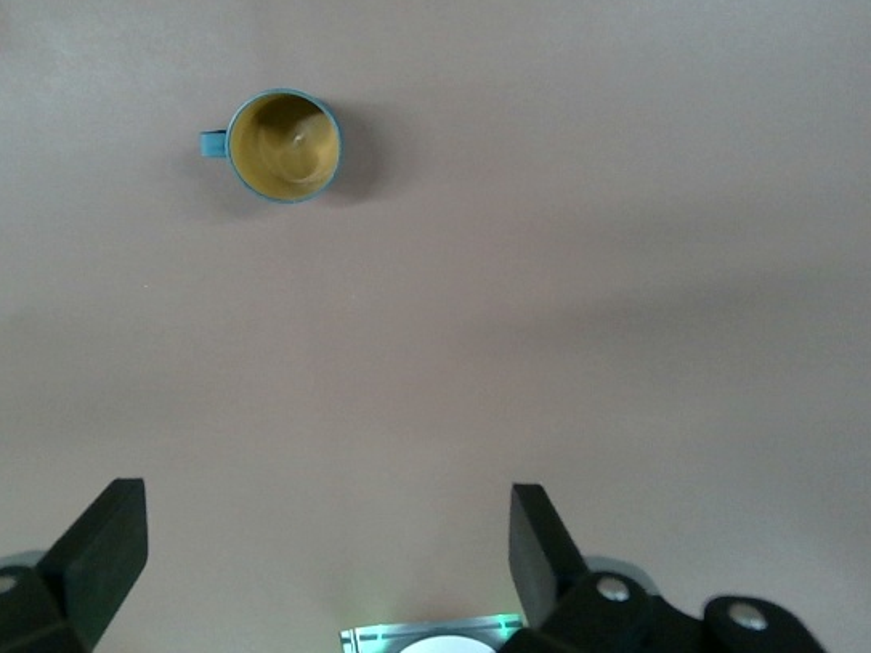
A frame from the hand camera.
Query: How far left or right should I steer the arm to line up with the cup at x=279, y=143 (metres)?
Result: left 0.067
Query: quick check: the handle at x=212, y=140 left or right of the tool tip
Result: left
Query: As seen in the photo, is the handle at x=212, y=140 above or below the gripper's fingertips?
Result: above
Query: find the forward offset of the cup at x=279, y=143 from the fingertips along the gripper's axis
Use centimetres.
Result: 39.0
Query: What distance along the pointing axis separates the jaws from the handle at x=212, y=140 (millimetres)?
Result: 311
